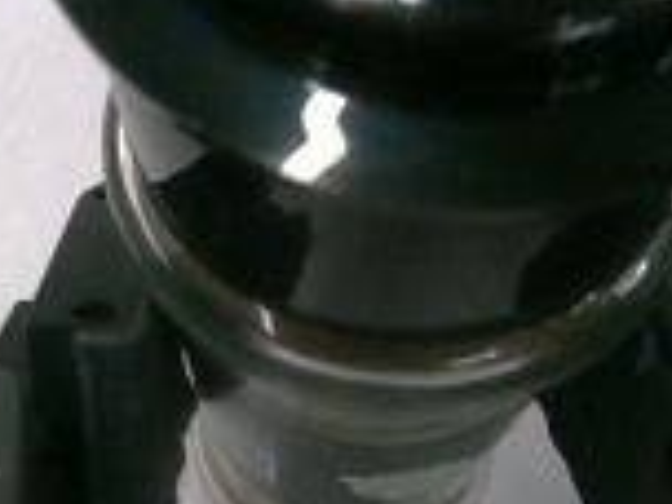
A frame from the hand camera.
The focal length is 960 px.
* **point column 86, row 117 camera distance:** 16.3 centimeters
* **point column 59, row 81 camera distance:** 16.6 centimeters
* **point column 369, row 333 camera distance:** 5.6 centimeters
